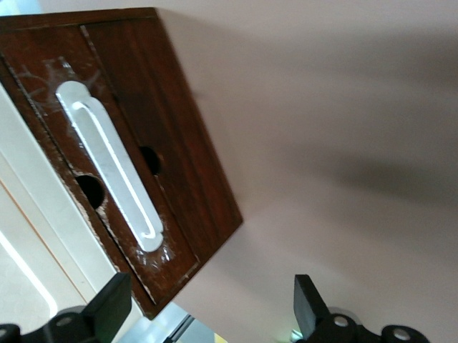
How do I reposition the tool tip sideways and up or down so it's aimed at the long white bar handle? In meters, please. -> left 0.120 meters; up 0.041 meters
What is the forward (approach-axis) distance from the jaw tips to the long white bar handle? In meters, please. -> about 0.144 meters
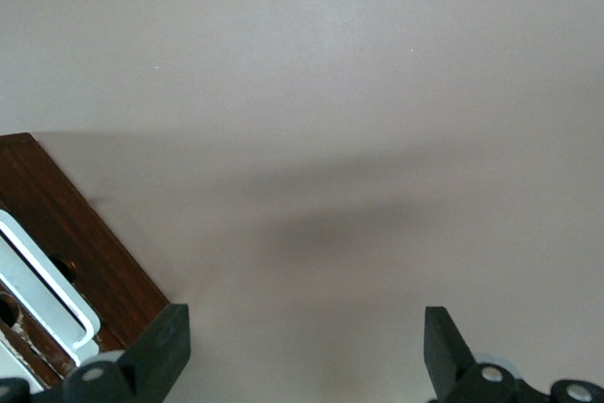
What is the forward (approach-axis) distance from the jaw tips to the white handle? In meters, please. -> about 0.231 meters
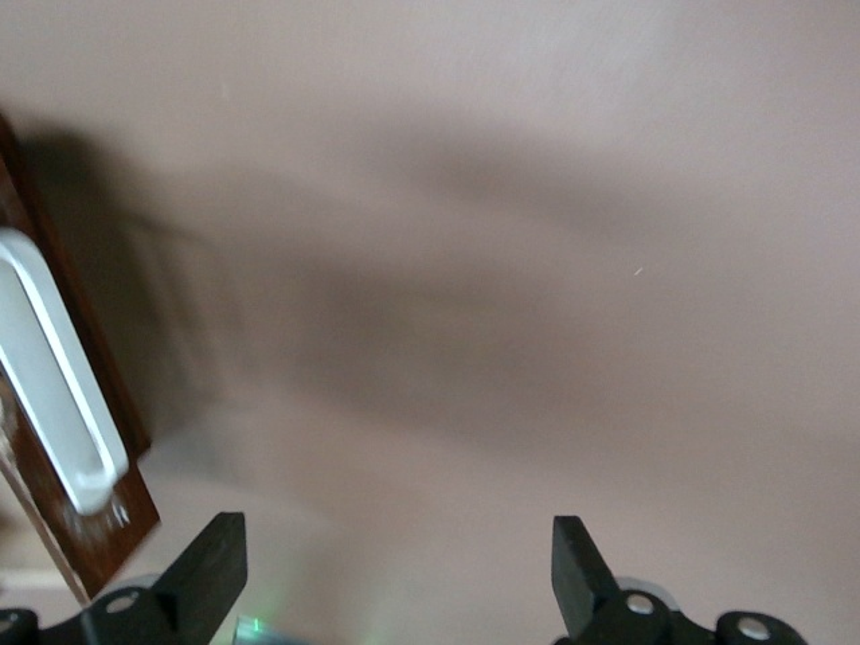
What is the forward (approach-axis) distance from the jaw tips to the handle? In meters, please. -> about 0.181 meters
